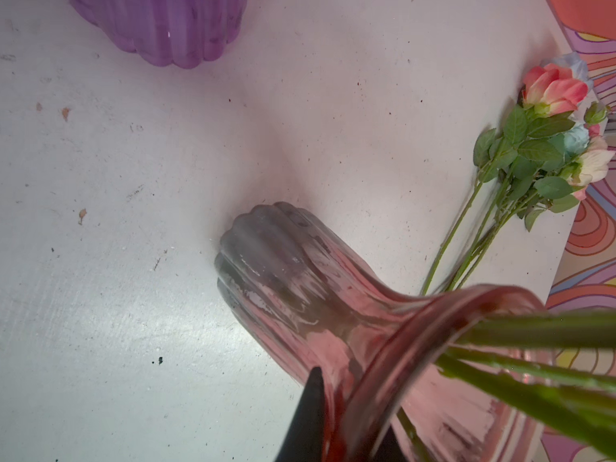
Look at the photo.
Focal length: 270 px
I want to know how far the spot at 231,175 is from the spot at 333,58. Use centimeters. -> Best guess: 14.4 cm.
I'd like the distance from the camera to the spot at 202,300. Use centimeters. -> I'd say 25.2 cm.
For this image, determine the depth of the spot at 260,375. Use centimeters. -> 28.9 cm.
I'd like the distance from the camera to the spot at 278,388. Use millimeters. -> Around 301 mm.
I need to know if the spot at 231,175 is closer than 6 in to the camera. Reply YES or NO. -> NO.
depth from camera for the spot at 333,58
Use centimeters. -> About 26.0 cm.
